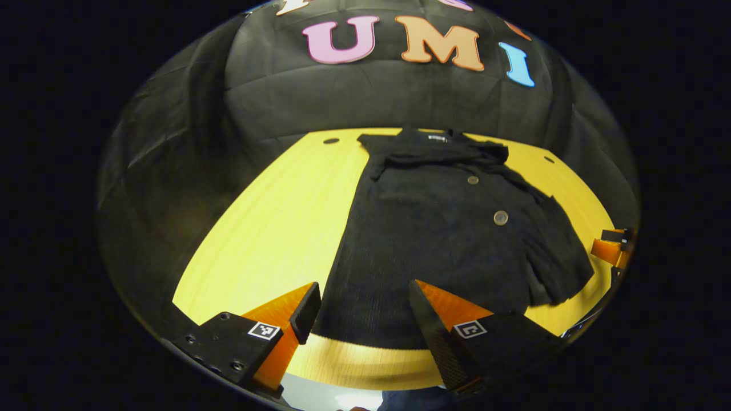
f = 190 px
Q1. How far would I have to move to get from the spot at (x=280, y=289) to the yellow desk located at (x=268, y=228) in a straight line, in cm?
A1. 10.9 cm

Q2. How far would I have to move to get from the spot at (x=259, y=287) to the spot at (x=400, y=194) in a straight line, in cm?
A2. 23.6 cm

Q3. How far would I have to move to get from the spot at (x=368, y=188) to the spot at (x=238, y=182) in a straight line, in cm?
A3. 68.9 cm

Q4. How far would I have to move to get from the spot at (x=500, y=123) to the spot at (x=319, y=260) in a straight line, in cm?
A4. 84.7 cm

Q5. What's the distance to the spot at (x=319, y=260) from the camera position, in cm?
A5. 19.5 cm

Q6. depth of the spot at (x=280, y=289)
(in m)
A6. 0.165 m

